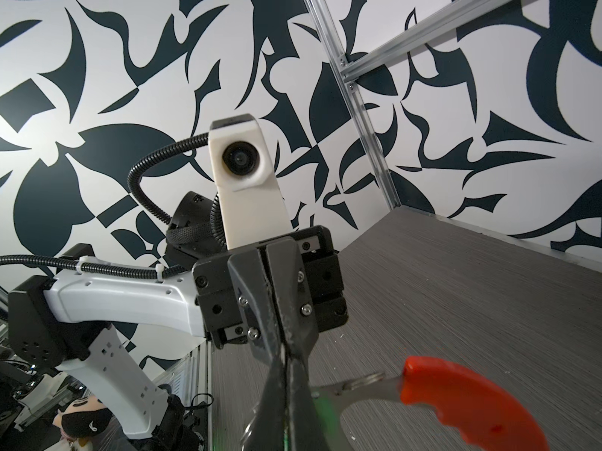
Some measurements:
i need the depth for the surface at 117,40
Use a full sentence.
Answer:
In camera coordinates, the surface at 117,40 has a depth of 53.6 cm.
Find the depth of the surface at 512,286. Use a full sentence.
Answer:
Seen from the camera, the surface at 512,286 lies at a depth of 45.8 cm.
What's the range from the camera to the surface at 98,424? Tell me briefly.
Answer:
The depth at the surface at 98,424 is 63.0 cm.
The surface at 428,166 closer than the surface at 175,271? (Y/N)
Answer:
N
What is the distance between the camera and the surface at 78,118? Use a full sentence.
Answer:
In this image, the depth of the surface at 78,118 is roughly 54.3 cm.
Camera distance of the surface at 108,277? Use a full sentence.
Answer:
The estimated depth of the surface at 108,277 from the camera is 28.5 cm.
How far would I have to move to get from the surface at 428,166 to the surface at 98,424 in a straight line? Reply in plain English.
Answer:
Straight-line distance, the surface at 428,166 to the surface at 98,424: 106.7 cm.
